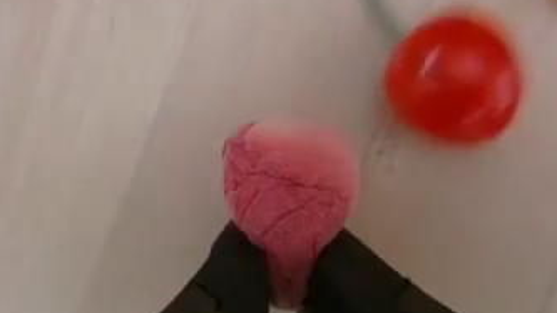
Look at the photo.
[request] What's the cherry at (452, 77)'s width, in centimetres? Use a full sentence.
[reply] A gripper closing on the cherry at (452, 77) needs an opening of about 2.4cm.
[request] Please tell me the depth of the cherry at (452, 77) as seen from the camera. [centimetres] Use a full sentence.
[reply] Seen from the camera, the cherry at (452, 77) lies at a depth of 9.5cm.
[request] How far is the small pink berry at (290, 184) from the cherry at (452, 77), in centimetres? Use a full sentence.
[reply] The segment joining the small pink berry at (290, 184) and the cherry at (452, 77) has a length of 3.5cm.
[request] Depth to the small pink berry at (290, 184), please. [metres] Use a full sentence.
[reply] Seen from the camera, the small pink berry at (290, 184) lies at a depth of 0.091m.
